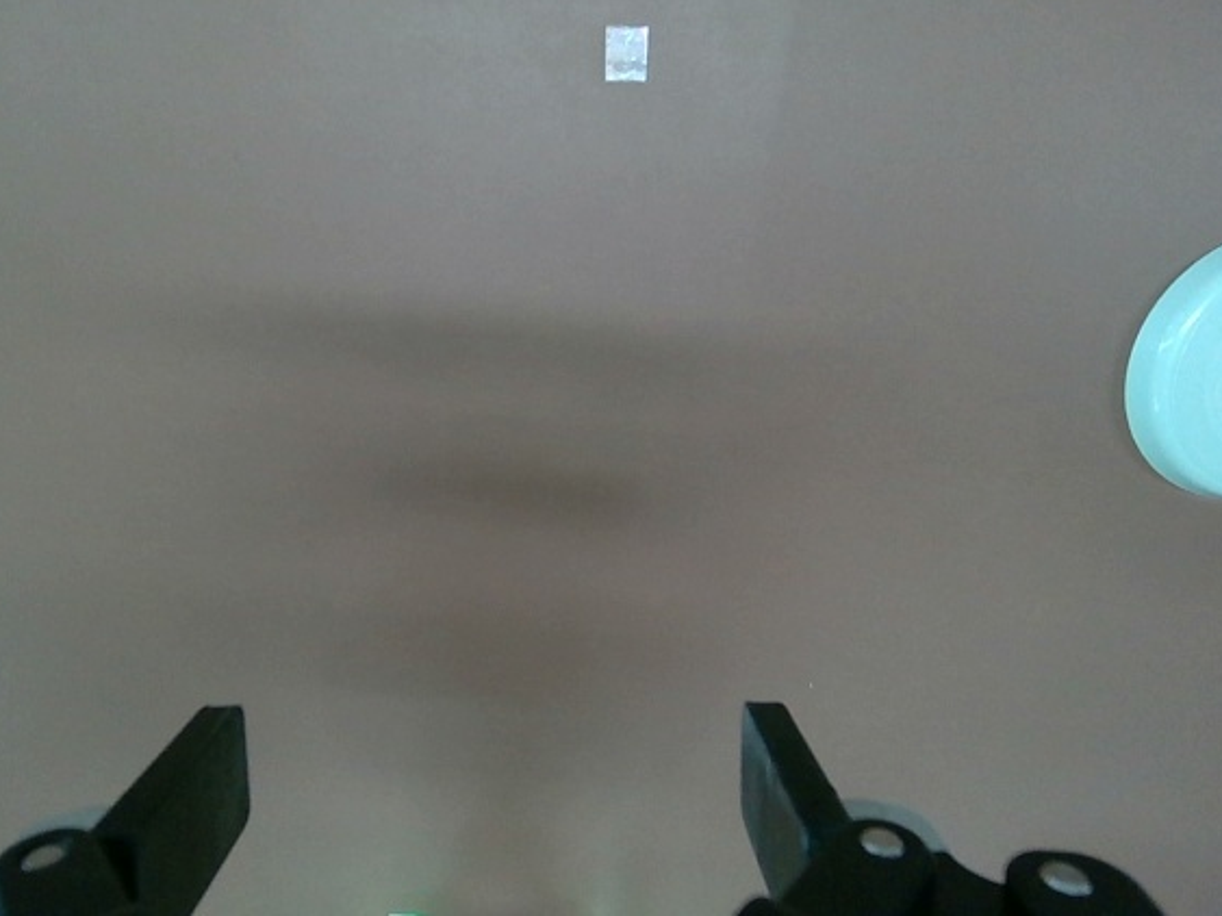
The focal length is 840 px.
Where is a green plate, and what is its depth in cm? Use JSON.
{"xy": [1190, 396], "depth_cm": 52.0}
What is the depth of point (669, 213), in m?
0.504
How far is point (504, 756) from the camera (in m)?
0.615
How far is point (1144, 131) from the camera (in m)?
0.492
